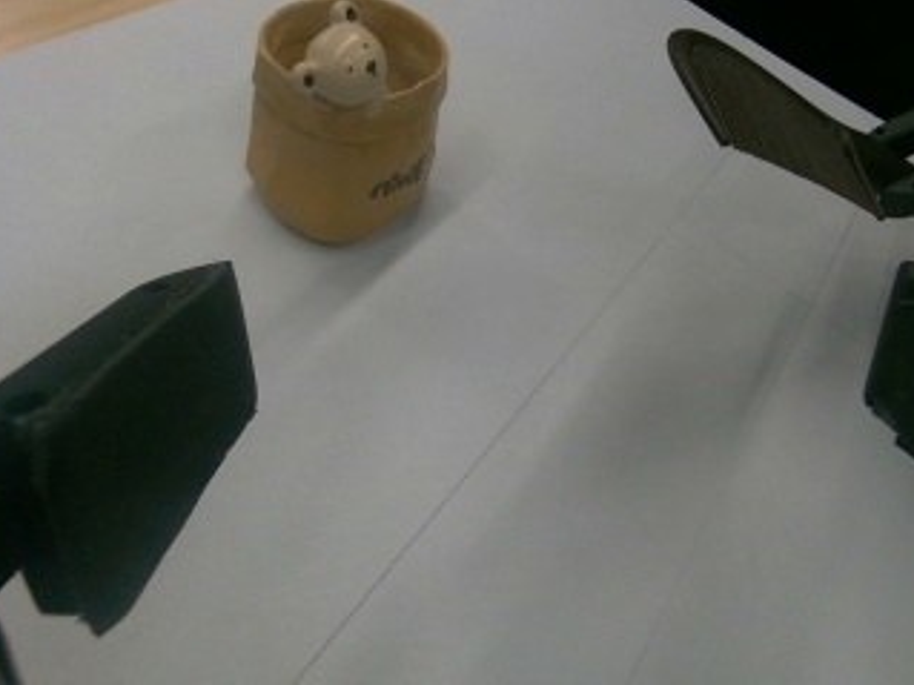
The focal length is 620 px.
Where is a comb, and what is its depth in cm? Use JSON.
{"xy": [775, 118], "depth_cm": 18.7}
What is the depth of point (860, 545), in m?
0.28
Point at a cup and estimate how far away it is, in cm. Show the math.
Location: (348, 118)
Edges: (253, 114), (435, 127)
Size in the image = sqrt((435 - 253)^2 + (127 - 114)^2) = 182 px
Physical size ≈ 7.4 cm
Distance from the camera = focal length * physical size / size in the image = 620 * 7.4 / 182 = 25.2 cm
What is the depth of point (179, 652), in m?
0.19
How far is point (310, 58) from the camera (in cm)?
21.0
